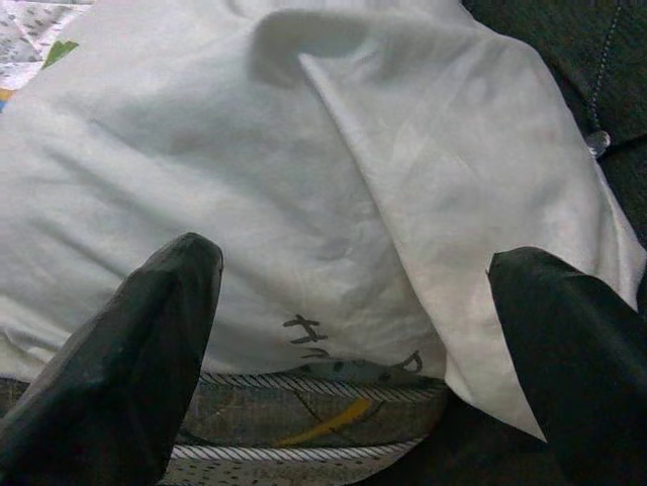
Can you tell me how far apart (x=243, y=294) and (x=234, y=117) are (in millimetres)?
73

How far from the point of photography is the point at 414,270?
0.160m

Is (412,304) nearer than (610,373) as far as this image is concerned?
No

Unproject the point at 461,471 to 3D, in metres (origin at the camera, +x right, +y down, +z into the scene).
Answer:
(0.103, 0.175, 0.309)

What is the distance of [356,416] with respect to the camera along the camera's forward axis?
0.278m

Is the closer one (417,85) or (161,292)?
(161,292)

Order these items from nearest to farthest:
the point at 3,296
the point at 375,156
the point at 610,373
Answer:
the point at 610,373, the point at 375,156, the point at 3,296

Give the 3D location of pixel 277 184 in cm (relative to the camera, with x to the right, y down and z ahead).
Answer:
(-1.9, -2.1, 16.1)

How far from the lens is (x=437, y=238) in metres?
0.157

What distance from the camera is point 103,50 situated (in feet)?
0.651

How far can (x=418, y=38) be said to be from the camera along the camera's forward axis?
0.176m

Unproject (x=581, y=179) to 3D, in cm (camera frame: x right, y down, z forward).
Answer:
(10.9, -2.5, 17.4)

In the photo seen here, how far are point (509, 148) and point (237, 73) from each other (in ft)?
0.372

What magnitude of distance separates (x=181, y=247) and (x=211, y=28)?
13.8 cm

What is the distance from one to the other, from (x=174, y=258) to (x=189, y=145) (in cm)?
9.3

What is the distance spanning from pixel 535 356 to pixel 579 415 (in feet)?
0.049

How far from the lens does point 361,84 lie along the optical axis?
0.161 m

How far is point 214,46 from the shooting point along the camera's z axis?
0.518ft

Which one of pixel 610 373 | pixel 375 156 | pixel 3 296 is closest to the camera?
pixel 610 373

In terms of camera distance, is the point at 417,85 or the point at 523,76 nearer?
the point at 417,85

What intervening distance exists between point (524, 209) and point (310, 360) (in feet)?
0.427

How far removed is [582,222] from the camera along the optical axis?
6.48 inches

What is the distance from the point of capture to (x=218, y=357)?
0.203 m
